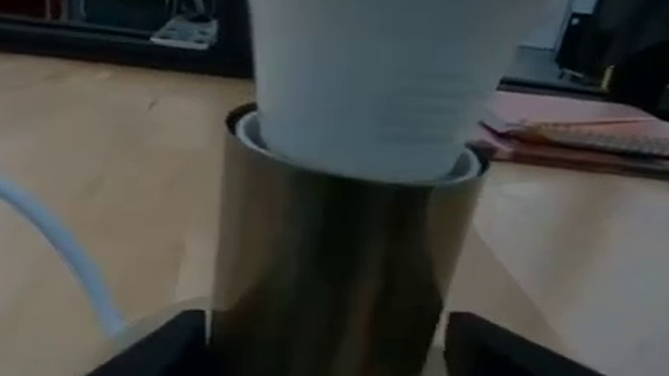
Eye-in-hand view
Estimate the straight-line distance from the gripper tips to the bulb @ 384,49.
6.0 centimeters
